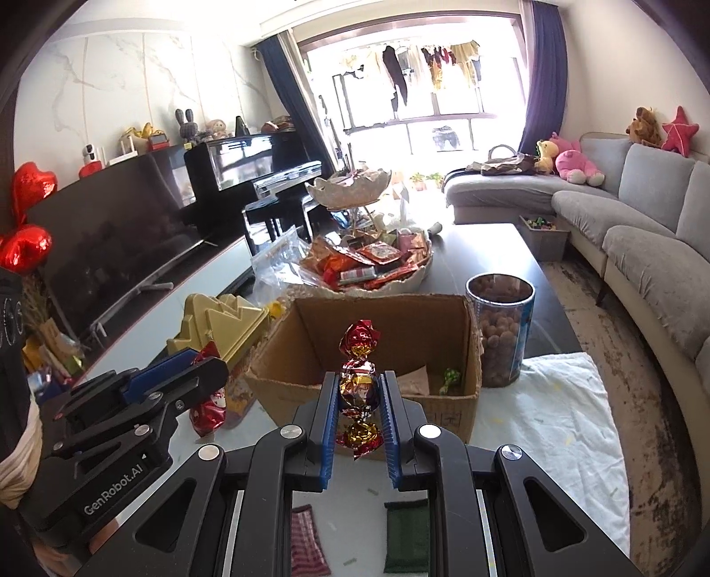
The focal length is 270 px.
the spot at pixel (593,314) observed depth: 0.9 meters
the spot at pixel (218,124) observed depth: 1.6 meters
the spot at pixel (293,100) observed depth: 2.1 meters
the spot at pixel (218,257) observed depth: 1.4 meters
